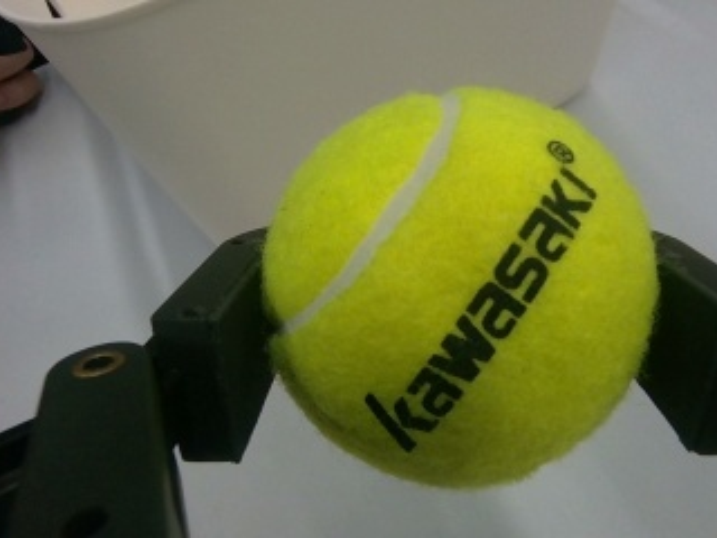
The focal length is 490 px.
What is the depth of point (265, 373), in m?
0.091
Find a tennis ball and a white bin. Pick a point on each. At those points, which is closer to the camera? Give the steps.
Tennis ball: at (460, 265), depth: about 6.7 cm
White bin: at (218, 81), depth: about 15.2 cm
Depths: 6.7 < 15.2
Closer: tennis ball
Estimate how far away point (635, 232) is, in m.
0.075
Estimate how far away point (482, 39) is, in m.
0.202
